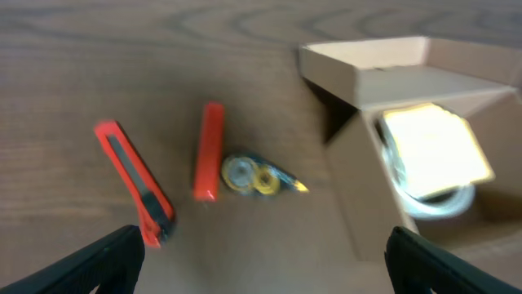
Q1. I'd like the distance from the camera to the red box cutter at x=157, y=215. [metres] Just the number.
A1. 0.261

Q2. Measure the sideways offset of the red box cutter from the jaws. [metres]
A2. 0.105 to the left

